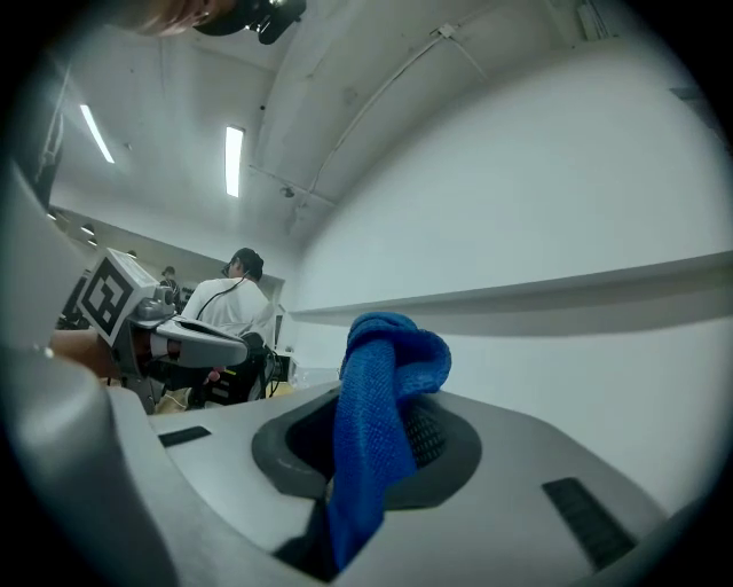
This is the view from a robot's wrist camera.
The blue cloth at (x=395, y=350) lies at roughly 0.1 meters from the camera.
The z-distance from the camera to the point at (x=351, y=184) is 1.9 meters.
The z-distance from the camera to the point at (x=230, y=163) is 1.3 meters.
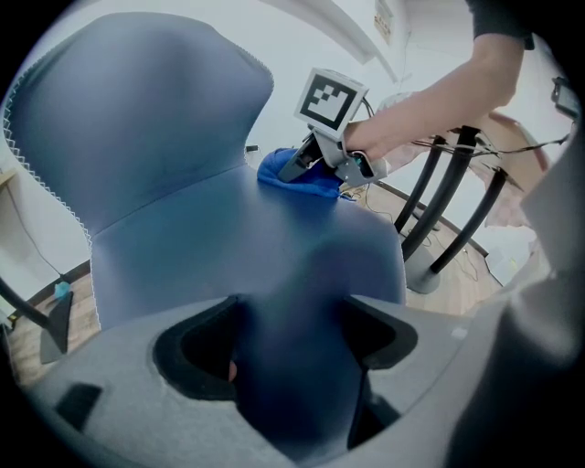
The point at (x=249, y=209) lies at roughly 0.2 meters from the camera.
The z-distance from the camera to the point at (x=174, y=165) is 0.2 meters.
